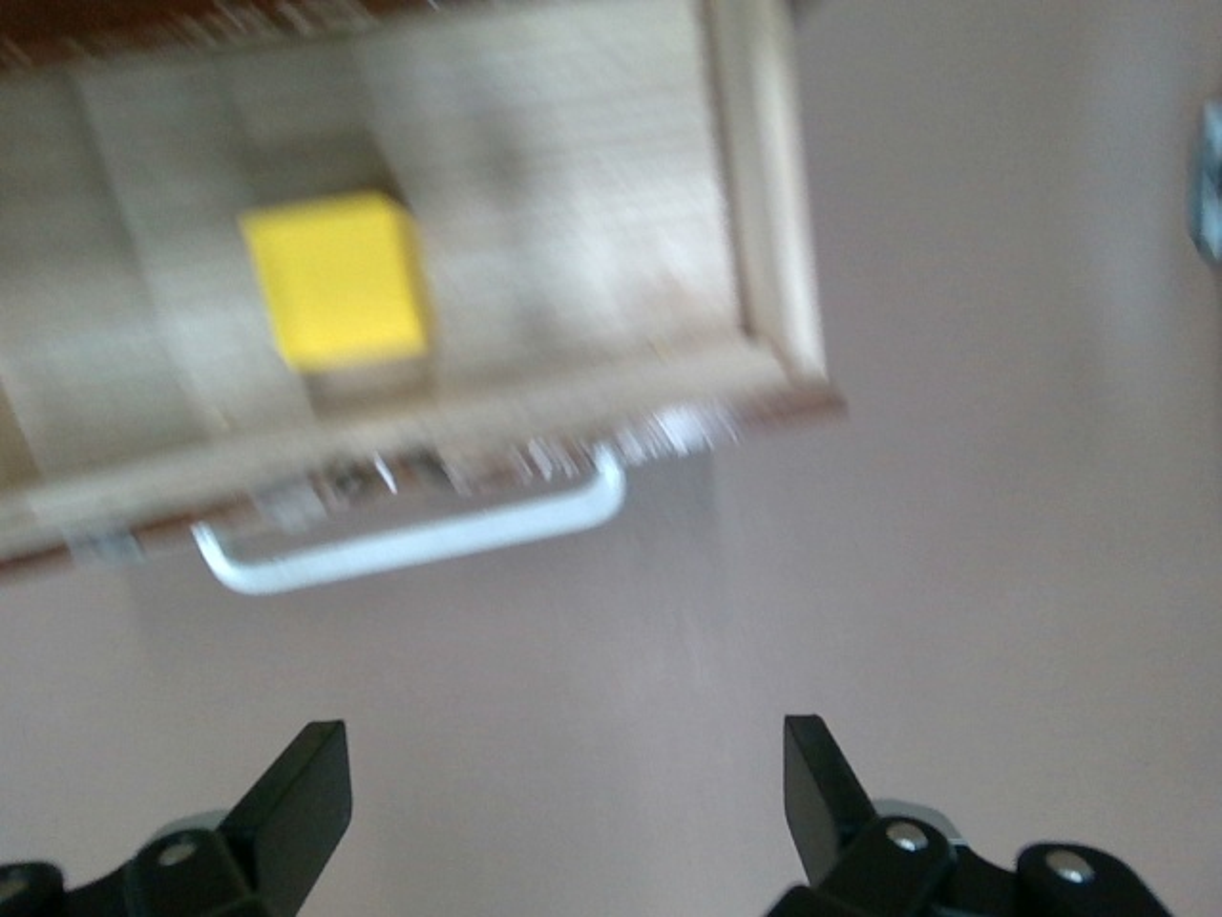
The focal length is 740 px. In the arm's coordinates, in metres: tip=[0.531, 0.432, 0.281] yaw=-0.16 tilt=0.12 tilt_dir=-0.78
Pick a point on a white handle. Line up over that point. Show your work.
White handle: at (575, 511)
Going straight down, the gripper lands at: (545, 474)
Offset right in the image ≈ 0.009 m
Offset up in the image ≈ 0.019 m, ignoring height (the point only appears below the landing spot because of the viewpoint)
Image right, in the arm's axes = (cos(yaw), sin(yaw)) = (cos(-0.16), sin(-0.16)) = (0.987, -0.159)
Image up, in the arm's axes = (-sin(yaw), cos(yaw)) = (0.159, 0.987)
Move = offset right × image right + offset up × image up = 0.009 × (0.987, -0.159) + 0.019 × (0.159, 0.987) = (0.012, 0.017) m
Goal = tip + move = (0.531, 0.432) + (0.012, 0.017) = (0.543, 0.449) m
Length of the move = √(0.012² + 0.017²) = 0.021 m
Lined up already (within 0.02 m)? 0.021 ≥ 0.02, so no
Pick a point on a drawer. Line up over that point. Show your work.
Drawer: at (592, 157)
Going straight down, the gripper lands at: (545, 474)
Offset right in the image ≈ 0.021 m
Offset up in the image ≈ 0.153 m
Image right, in the arm's axes = (cos(yaw), sin(yaw)) = (cos(-0.16), sin(-0.16)) = (0.987, -0.159)
Image up, in the arm's axes = (-sin(yaw), cos(yaw)) = (0.159, 0.987)
Move = offset right × image right + offset up × image up = 0.021 × (0.987, -0.159) + 0.153 × (0.159, 0.987) = (0.045, 0.148) m
Goal = tip + move = (0.531, 0.432) + (0.045, 0.148) = (0.576, 0.580) m
Length of the move = √(0.045² + 0.148²) = 0.155 m
Lined up already (within 0.02 m)? 0.155 ≥ 0.02, so no
